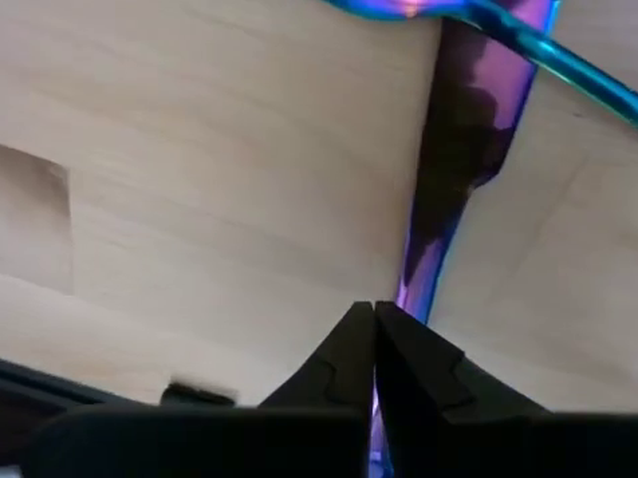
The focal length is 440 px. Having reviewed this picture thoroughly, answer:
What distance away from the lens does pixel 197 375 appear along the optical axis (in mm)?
151

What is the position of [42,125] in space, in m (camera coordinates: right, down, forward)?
(-0.070, -0.029, 0.110)

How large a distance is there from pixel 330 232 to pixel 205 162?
0.117 feet

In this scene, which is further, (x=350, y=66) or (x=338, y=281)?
(x=338, y=281)

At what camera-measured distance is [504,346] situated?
4.84 inches

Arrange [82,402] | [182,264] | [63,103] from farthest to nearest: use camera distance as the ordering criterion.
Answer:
[82,402] > [182,264] > [63,103]

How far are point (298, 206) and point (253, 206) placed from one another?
1.2cm

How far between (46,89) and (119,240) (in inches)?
1.67

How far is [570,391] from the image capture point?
0.419ft

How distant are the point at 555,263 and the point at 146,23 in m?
0.11

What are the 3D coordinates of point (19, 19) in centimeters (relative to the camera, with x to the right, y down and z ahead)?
(-6.6, -4.9, 9.7)

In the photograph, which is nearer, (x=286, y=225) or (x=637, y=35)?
(x=637, y=35)

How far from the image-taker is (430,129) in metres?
0.10

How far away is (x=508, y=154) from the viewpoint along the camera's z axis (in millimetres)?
95

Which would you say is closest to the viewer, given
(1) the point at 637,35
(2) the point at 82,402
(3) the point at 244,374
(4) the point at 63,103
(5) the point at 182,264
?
(1) the point at 637,35

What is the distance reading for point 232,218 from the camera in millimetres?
115

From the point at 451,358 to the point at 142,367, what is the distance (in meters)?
0.12

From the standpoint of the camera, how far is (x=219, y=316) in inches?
5.31

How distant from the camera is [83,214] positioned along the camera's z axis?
12.3 cm

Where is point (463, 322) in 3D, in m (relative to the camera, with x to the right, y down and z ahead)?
(0.041, 0.023, 0.121)

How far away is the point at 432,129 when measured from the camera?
9.5 cm

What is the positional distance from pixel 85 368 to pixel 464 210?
143mm

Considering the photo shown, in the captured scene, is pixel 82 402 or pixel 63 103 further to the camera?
pixel 82 402
